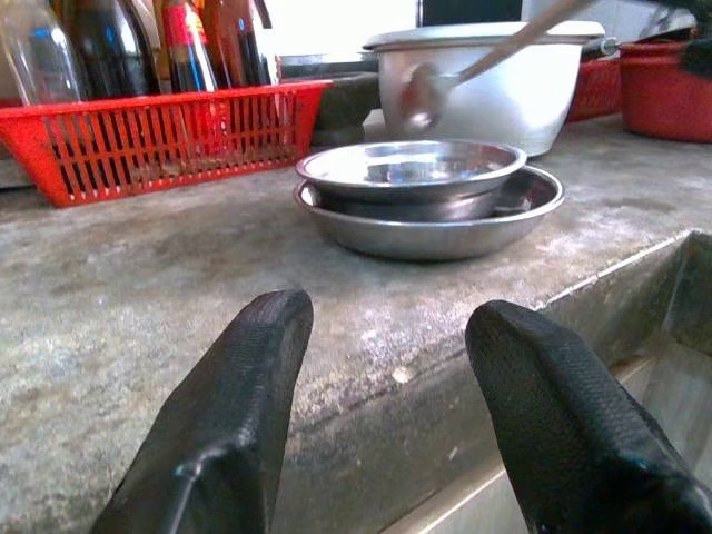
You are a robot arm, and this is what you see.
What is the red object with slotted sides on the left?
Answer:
It is a plastic basket.
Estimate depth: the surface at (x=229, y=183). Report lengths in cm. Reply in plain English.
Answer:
About 43.6 centimeters.
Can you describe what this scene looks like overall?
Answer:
A worn concrete counter runs beside a sunken basin, with shiny metal dishes stacked near the middle. Behind them are a plastic basket, some glass bottles, a large covered pot and a blurry long-handled utensil. Two dark gripper fingers reach in from the bottom of the view.
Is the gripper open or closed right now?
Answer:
The gripper is open, with a wide gap between its fingers.
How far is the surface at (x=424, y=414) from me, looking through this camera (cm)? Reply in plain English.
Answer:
That's 17.5 centimeters.
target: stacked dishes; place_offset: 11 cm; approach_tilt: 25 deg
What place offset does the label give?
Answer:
The place offset is 11 cm.
